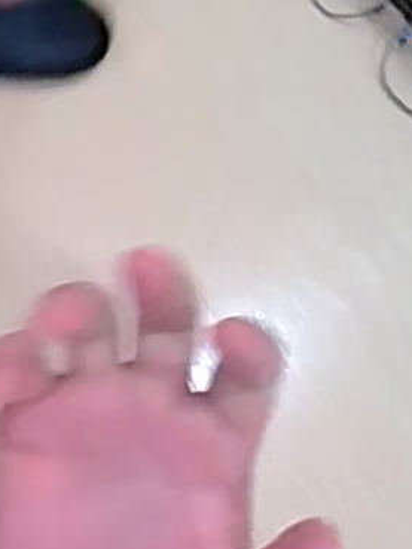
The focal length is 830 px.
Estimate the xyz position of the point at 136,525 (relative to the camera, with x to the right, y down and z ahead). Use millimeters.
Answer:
(-24, 84, 285)

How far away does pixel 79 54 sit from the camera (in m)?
0.43

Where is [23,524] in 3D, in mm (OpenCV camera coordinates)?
(-64, 87, 292)

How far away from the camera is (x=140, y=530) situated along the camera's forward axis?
285 millimetres

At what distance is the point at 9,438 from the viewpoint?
0.29 m

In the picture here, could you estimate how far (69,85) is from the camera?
43.7 centimetres

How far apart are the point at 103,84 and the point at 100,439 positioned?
219 mm

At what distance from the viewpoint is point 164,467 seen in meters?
0.29

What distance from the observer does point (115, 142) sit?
1.435 feet

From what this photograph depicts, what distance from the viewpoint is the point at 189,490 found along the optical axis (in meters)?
0.28

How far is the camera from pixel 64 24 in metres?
0.43

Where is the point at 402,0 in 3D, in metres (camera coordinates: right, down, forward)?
(0.107, -0.150, 0.457)

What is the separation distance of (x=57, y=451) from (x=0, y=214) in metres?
0.17

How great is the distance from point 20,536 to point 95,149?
21.3 cm

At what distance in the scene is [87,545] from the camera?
28.8 centimetres
